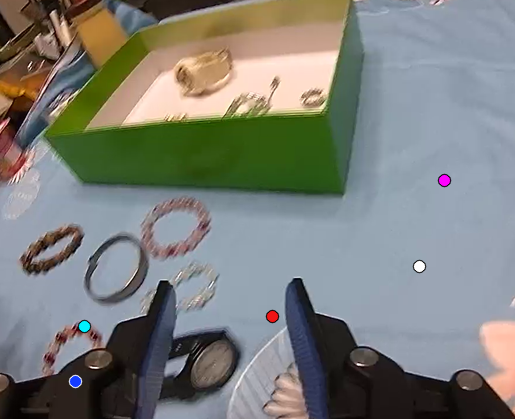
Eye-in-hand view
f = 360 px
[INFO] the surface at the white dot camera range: 8 in
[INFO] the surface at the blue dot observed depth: 3 in
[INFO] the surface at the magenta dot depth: 9 in
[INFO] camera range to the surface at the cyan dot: 10 in
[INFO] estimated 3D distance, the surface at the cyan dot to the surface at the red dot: 6 in
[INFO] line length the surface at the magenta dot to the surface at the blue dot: 10 in
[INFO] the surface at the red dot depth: 8 in
